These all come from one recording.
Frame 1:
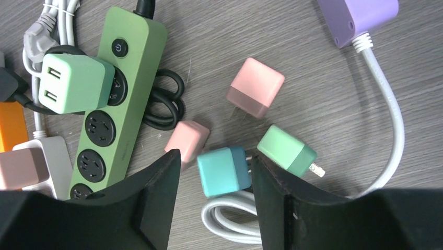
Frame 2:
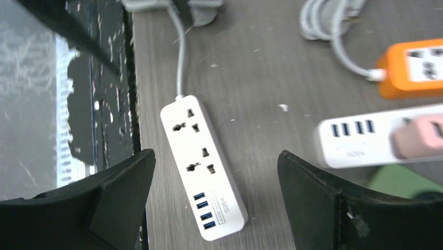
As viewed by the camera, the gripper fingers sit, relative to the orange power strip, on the left.
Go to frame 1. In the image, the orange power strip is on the left.
